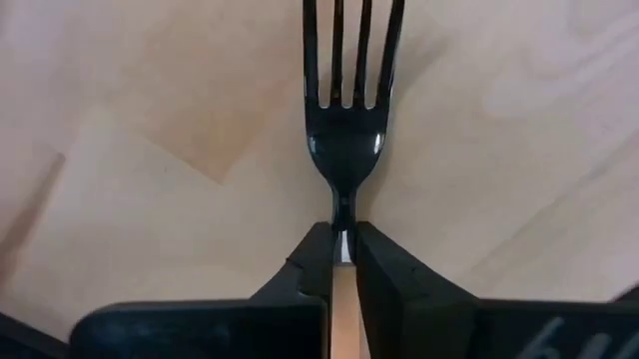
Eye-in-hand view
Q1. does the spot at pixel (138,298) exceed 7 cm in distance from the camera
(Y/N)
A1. Y

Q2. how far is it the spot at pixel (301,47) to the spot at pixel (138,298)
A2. 11.5 cm

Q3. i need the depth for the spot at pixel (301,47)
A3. 8.9 cm

